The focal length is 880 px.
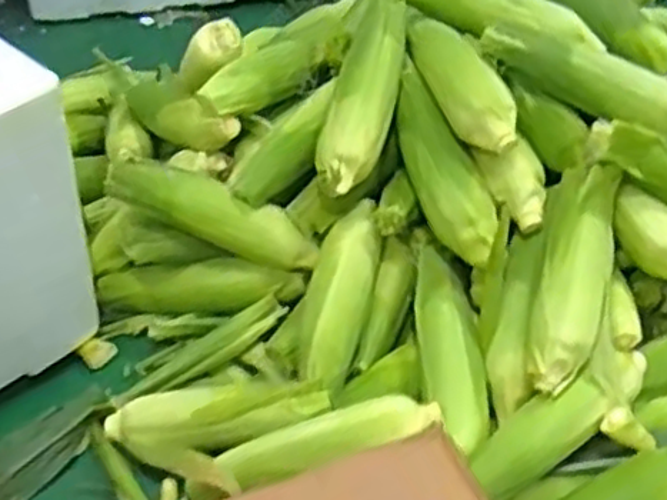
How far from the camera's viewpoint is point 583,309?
2.448ft

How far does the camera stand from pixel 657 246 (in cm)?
79.3

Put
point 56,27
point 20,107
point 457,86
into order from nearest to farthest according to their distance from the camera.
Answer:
point 20,107 → point 457,86 → point 56,27

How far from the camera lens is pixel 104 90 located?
1.129m

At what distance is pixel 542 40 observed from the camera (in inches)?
32.88

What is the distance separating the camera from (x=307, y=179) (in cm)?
88.8

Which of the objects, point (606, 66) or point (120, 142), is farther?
point (120, 142)

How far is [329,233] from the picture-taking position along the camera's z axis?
2.846 ft

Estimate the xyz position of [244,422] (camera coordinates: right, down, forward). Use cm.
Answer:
(-7.7, 14.9, 76.4)

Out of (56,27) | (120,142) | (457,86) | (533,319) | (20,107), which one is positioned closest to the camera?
(20,107)

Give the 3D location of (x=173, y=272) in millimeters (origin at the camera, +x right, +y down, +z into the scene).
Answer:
(-166, 23, 916)

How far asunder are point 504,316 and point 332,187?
0.199 meters

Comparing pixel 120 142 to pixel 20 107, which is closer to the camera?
pixel 20 107

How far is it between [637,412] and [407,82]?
389 mm

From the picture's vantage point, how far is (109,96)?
1132 mm

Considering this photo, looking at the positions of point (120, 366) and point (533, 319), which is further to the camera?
point (120, 366)

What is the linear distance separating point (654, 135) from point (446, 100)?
0.197 meters

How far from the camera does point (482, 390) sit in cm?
77.8

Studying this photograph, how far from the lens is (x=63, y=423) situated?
796mm

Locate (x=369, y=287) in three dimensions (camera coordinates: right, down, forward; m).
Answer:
(0.035, 0.037, 0.857)

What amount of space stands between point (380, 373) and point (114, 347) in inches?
10.93

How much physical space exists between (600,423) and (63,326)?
486 millimetres

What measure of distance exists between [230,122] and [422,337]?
0.970 ft
